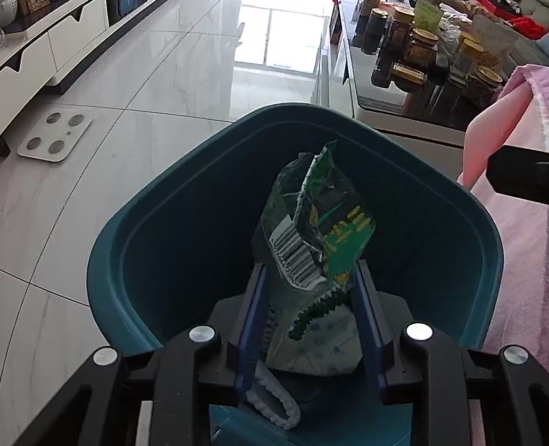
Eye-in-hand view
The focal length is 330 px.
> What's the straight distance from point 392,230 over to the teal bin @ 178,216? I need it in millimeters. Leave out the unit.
149
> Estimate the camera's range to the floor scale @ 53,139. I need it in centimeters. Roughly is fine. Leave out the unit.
109
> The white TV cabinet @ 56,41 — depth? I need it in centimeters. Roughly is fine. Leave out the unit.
107
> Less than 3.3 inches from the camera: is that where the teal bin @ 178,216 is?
No.
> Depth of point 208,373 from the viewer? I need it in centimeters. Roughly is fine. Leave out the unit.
7
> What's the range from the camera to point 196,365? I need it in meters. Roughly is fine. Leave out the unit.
0.07
